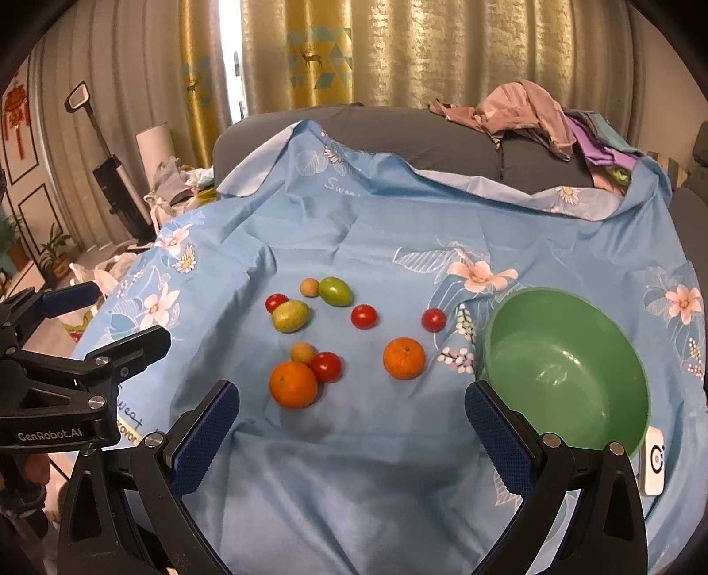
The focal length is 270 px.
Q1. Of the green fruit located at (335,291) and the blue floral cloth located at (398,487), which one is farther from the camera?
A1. Farther: the green fruit

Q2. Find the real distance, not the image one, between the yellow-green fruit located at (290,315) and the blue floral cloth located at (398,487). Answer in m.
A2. It comes to 0.210 meters.

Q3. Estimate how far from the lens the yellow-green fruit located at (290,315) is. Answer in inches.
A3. Somewhere near 11.9 inches.

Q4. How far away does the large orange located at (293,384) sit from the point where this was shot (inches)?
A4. Maybe 9.0 inches.

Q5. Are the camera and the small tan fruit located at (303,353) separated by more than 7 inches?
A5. yes

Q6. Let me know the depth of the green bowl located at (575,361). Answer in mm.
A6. The depth is 228 millimeters.

